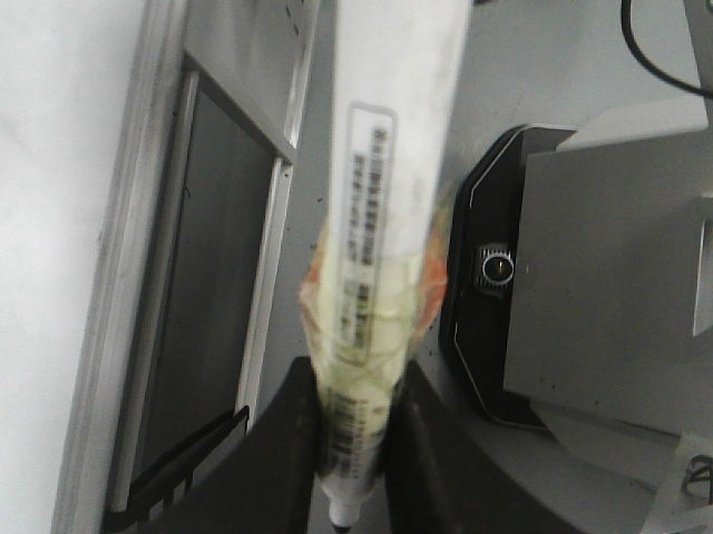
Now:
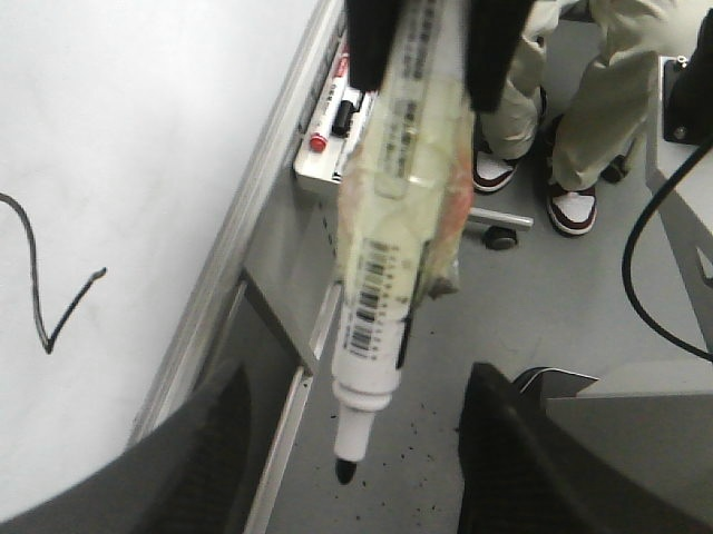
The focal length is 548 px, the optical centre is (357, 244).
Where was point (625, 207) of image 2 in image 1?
out of view
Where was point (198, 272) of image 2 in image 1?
[126, 63]
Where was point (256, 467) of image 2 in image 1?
[251, 258]
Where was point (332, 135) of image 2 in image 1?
out of view
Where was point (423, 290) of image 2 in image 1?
moved
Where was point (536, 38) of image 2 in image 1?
out of view
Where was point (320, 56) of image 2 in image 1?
out of view
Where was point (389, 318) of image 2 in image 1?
moved
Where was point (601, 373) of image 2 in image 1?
[581, 123]
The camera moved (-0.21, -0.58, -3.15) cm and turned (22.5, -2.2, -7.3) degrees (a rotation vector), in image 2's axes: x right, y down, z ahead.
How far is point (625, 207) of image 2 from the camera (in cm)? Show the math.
In image 1: out of view, so can't triangulate
Depth by eye ≈ 120.8 cm
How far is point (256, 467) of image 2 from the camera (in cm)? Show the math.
In image 1: (251, 258)
Lens distortion: small
Corrected for the turn = (251, 258) rotated by (-22.5, 2.2, 7.3) degrees = (249, 472)
Parallax in x = 249 - 256 = -7 px, too small to triangulate
Depth by eye ≈ 60.0 cm
